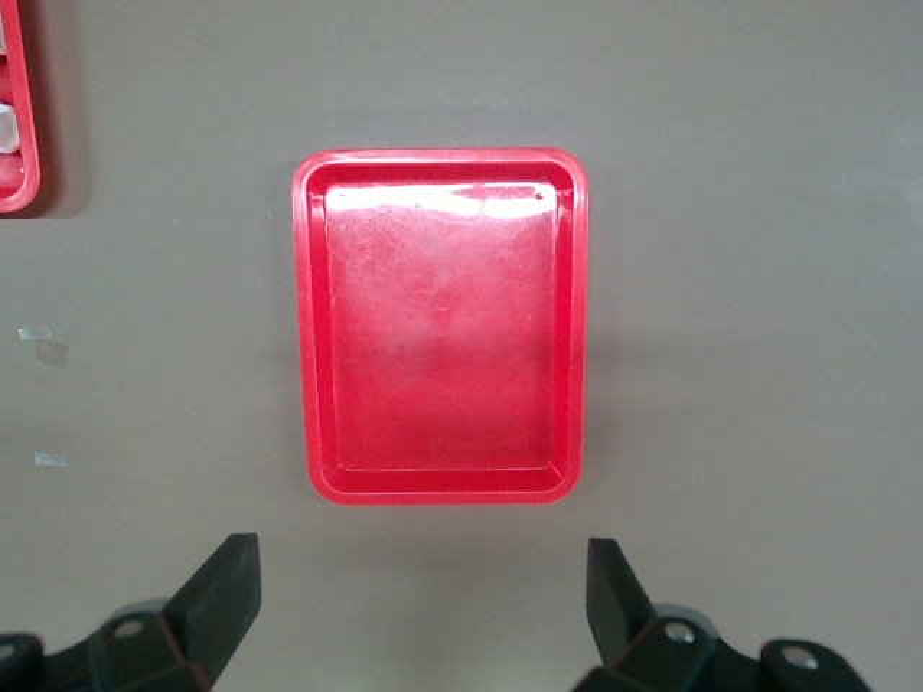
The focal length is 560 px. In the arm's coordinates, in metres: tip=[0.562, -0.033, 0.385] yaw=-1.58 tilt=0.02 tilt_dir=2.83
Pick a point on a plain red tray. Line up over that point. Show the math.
Plain red tray: at (440, 258)
Spot straight below the gripper: (453, 354)
Offset right in the picture ~ -0.011 m
Offset up in the picture ~ 0.093 m
Picture right, in the arm's axes = (cos(yaw), sin(yaw)) = (cos(-1.58), sin(-1.58)) = (-0.009, -1.000)
Picture up, in the arm's axes = (-sin(yaw), cos(yaw)) = (1.000, -0.009)
Move = offset right * picture right + offset up * picture up = -0.011 * (-0.009, -1.000) + 0.093 * (1.000, -0.009) = (0.093, 0.010) m
New position = tip + move = (0.562, -0.033) + (0.093, 0.010) = (0.655, -0.023) m
Distance to move = sqrt(0.093**2 + 0.010**2) = 0.094 m
Lined up already (within 0.02 m)? 0.094 >= 0.02, so no
